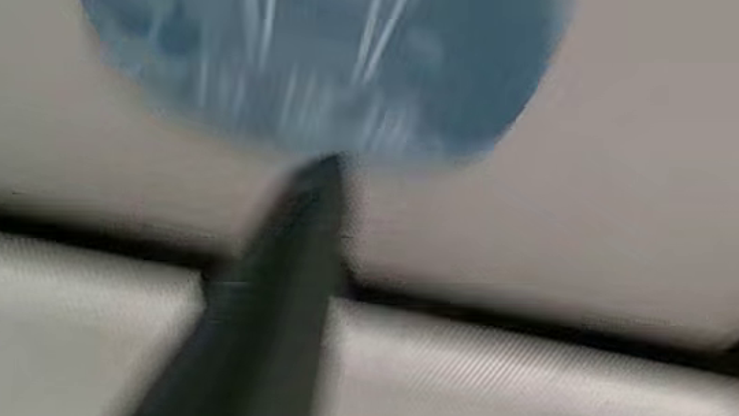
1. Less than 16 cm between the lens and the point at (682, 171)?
No
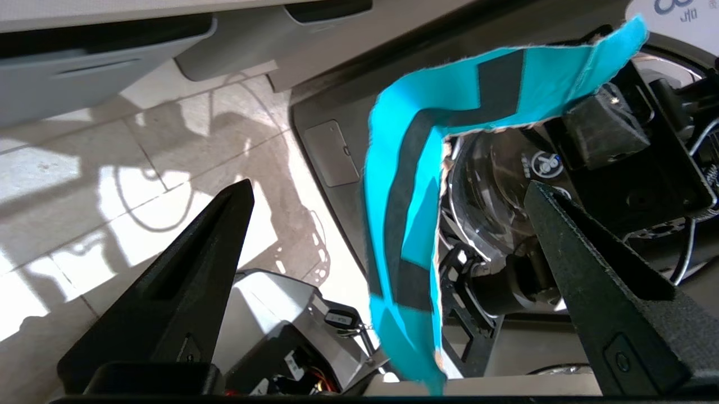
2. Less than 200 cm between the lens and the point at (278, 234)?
Yes
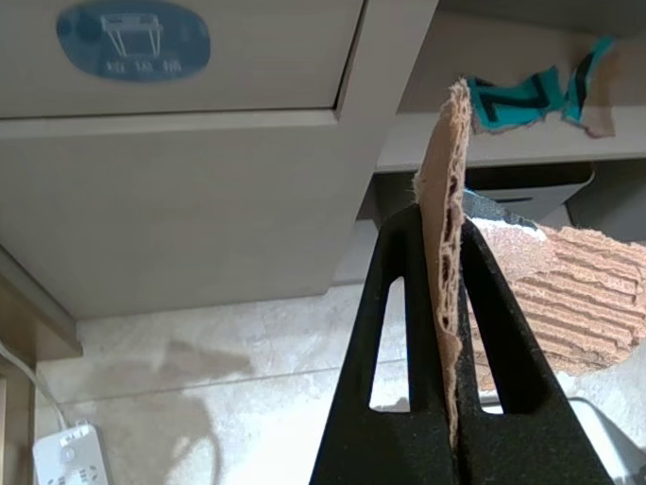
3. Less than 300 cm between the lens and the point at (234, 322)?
Yes
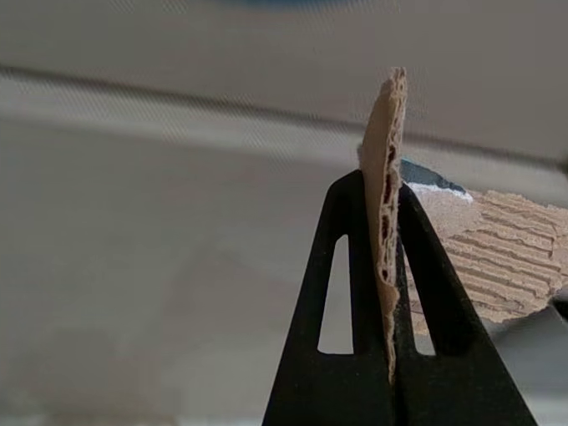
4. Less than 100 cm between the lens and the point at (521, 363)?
Yes
